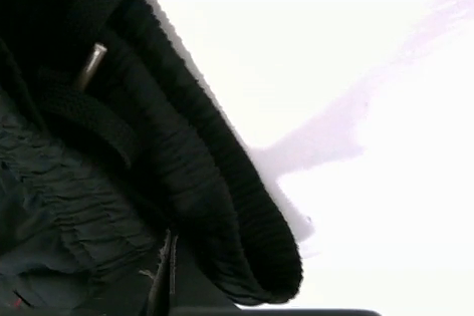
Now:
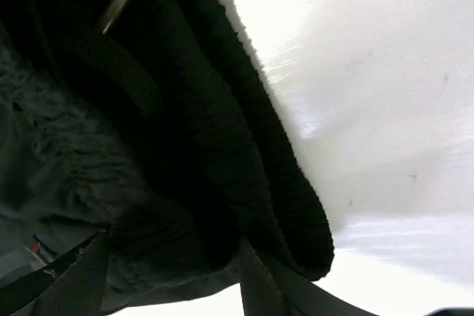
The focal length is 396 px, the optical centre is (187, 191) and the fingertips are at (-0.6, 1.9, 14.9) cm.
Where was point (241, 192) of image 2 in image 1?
[216, 220]
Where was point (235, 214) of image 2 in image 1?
[209, 244]
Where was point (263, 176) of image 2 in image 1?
[232, 208]
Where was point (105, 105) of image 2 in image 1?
[91, 155]
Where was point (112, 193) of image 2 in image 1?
[102, 230]
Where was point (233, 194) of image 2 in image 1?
[207, 225]
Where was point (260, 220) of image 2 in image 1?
[229, 250]
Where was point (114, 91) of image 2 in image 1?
[94, 142]
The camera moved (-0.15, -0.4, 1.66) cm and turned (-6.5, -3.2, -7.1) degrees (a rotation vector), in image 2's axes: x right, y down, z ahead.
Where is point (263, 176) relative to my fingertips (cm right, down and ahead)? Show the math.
Match in image 1: (232, 208)
Lens distortion: small
Corrected for the turn = (232, 208) rotated by (6.5, 3.2, 7.1) degrees = (255, 170)
Parallax in x = 255 - 263 = -8 px, too small to triangulate
Depth ≈ 13.2 cm
Right of the camera = (x - centre x) · depth / focal length = (263 - 187) · 13.2 / 396 = 2.5 cm
Down from the camera = (y - centre y) · depth / focal length = (176 - 191) · 13.2 / 396 = -0.5 cm
Offset = (right, down, depth) - fingertips = (2.5, -0.5, 13.2) - (-0.6, 1.9, 14.9) = (3.1, -2.4, -1.7) cm
Between the fingers? no
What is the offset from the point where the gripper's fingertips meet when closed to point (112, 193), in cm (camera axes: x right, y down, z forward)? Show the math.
Match in image 1: (102, 230)
Lens distortion: too large to triangulate
Depth ≈ 14.2 cm
Right of the camera = (x - centre x) · depth / focal length = (112 - 187) · 14.2 / 396 = -2.7 cm
Down from the camera = (y - centre y) · depth / focal length = (193 - 191) · 14.2 / 396 = 0.1 cm
Offset = (right, down, depth) - fingertips = (-2.7, 0.1, 14.2) - (-0.6, 1.9, 14.9) = (-2.1, -1.8, -0.7) cm
Between the fingers? maybe
